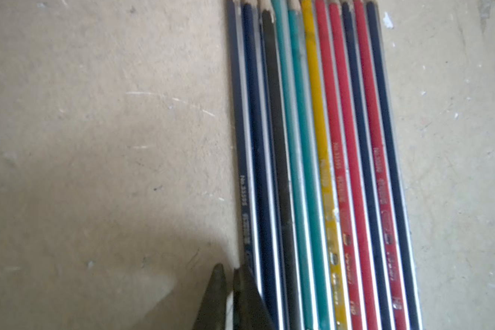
How far to go forward till I'm level with the pencils @ x=325, y=169? Round it. Answer in a sentence. -> The forward distance from the fingertips along the gripper's axis to the pencils @ x=325, y=169 is 3 cm.
In the image from the wrist camera, what shift lines the gripper up on the pencils @ x=325, y=169? Round it. Answer in a sentence. -> Lining the jaws up with the pencils @ x=325, y=169 requires a translation of 4 cm to the right and 3 cm up.
